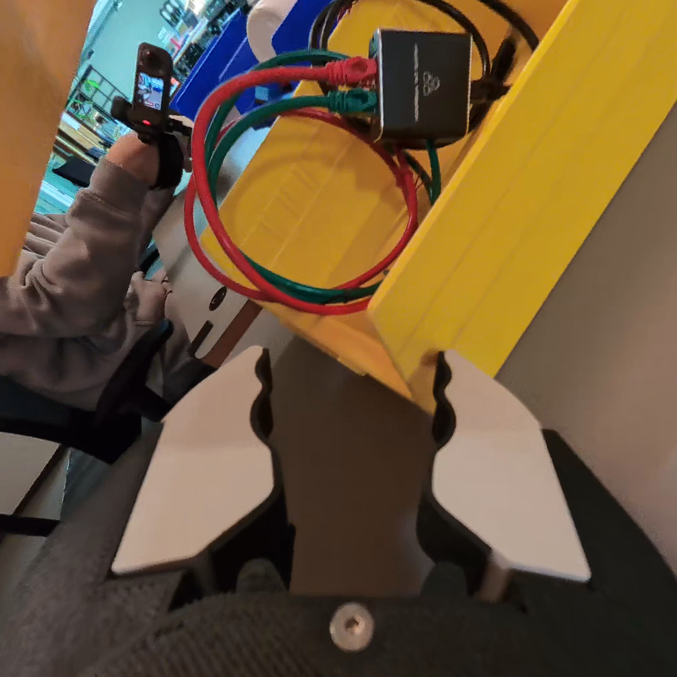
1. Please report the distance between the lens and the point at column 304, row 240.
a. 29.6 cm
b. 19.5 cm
a
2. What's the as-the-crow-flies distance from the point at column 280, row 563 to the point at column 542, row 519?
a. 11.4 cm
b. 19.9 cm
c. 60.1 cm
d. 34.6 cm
b
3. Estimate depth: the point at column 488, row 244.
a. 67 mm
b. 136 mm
b
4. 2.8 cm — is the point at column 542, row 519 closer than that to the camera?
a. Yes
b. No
b
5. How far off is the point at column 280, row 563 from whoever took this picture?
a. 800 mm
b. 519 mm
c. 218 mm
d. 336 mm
c
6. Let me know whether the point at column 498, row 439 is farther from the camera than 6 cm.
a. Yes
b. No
a
